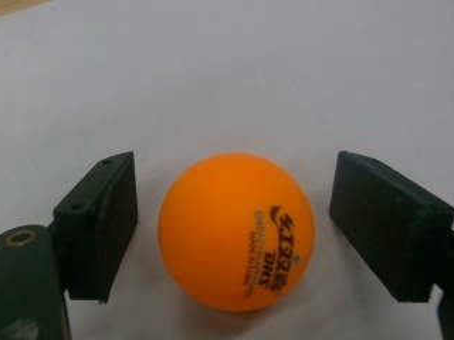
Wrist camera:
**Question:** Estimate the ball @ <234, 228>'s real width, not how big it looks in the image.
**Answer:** Approximately 3.7 centimetres.

